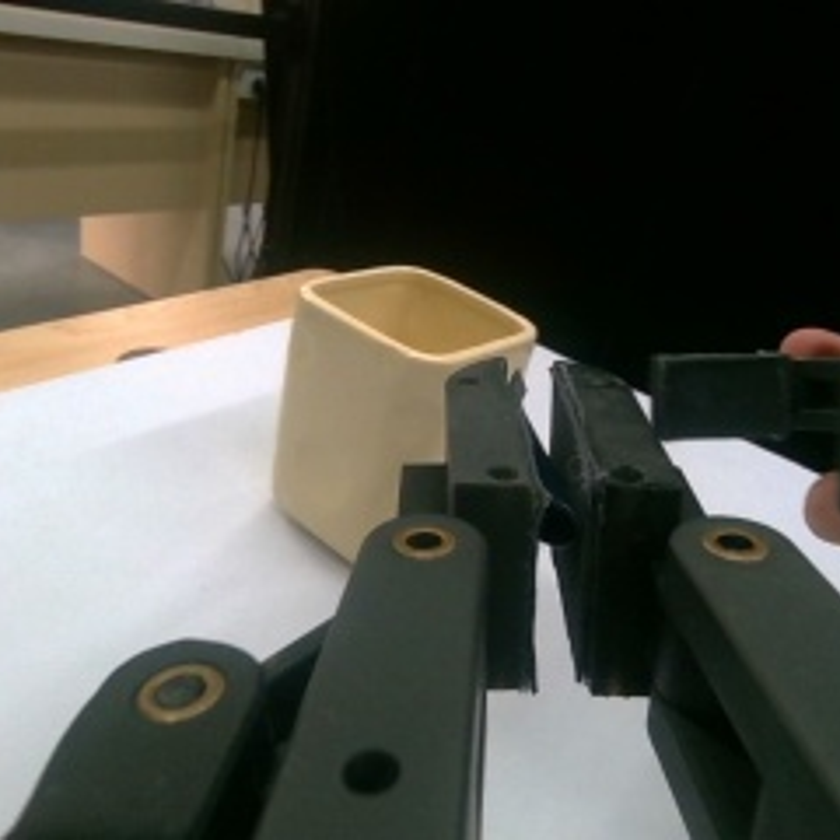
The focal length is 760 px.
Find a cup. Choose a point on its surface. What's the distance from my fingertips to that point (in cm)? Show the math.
Where the fingertips would meet: at (522, 433), depth ≈ 11.2 cm
Cup: at (358, 428), depth ≈ 30.4 cm
Forward = object depth − fingertip depth = 30.4 − 11.2 = 19.2 cm
Right of the fingertips ≈ -4.8 cm
Down from the fingertips ≈ 0.1 cm
Straight-line distance = √(forward² + right² + down²) = √(19.2² + (-4.8)² + 0.1²) = 19.8 cm
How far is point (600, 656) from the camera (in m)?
0.088
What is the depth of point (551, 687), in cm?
30.5
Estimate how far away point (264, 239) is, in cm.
160.8
